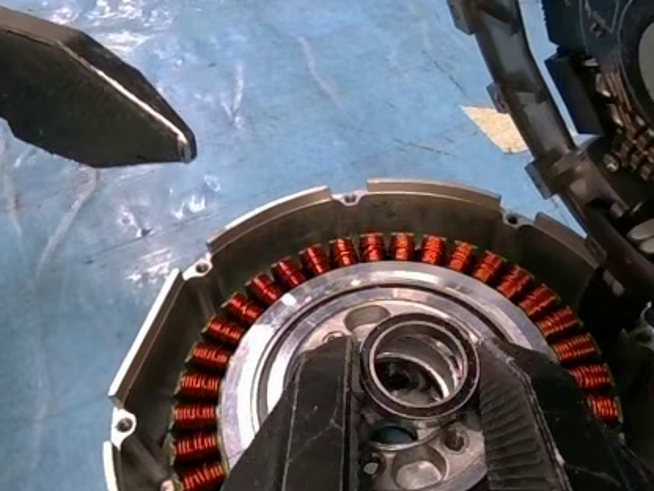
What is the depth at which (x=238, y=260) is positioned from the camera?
0.122m

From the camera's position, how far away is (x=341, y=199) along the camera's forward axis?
128 millimetres

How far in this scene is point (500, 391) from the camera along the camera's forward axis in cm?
8.7

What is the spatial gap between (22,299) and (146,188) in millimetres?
48

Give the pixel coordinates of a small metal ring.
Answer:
[418, 364]

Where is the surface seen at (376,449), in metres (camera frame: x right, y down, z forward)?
(0.008, 0.031, 0.092)

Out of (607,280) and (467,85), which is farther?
(467,85)

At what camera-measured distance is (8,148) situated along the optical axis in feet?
0.692

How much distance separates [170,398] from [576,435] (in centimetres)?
6.9

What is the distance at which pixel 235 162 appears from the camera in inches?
7.72

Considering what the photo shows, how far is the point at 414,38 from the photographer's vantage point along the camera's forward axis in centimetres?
23.5

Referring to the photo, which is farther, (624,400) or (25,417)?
(25,417)

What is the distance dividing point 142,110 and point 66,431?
73mm

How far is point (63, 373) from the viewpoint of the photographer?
0.150 metres

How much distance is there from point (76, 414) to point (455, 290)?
9.1 centimetres

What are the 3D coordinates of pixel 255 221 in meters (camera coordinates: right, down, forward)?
(-0.014, -0.004, 0.122)

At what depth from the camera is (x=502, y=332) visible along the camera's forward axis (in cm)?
10.8

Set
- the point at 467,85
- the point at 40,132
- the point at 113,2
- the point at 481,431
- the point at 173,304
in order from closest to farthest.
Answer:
the point at 481,431 → the point at 173,304 → the point at 40,132 → the point at 467,85 → the point at 113,2
